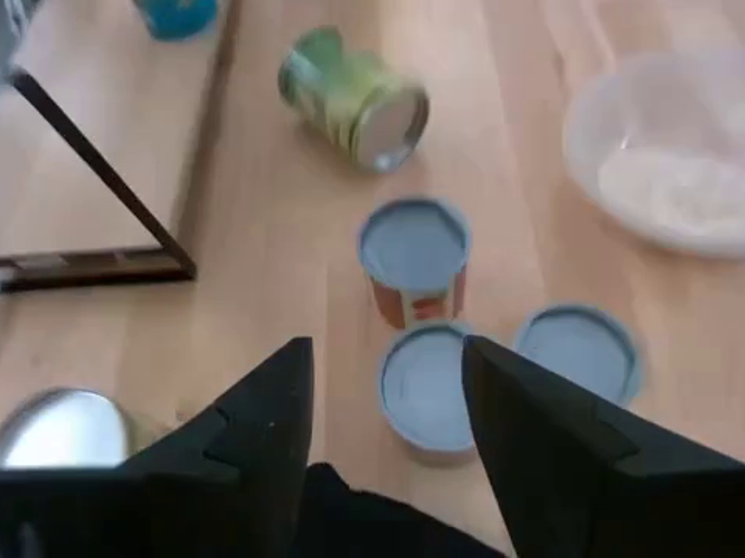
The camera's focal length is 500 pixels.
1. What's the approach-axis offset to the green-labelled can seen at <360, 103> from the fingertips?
25.6 centimeters
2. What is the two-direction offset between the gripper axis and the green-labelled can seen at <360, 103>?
left: 0.2 centimeters and up: 4.8 centimeters
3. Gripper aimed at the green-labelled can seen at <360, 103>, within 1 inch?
nope
